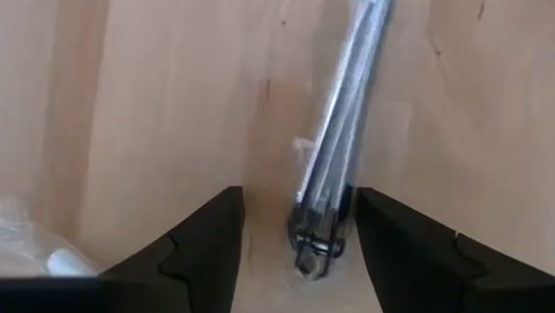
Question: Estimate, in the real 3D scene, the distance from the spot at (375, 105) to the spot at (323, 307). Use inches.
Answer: Close to 2.5 inches.

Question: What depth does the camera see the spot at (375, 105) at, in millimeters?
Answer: Close to 110 millimeters.

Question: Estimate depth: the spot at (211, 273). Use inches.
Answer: The spot at (211, 273) sits about 2.9 inches away.

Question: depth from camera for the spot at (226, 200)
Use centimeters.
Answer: Around 9.6 centimeters.

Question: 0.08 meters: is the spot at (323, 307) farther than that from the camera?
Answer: yes

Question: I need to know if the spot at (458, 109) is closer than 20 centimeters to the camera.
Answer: yes

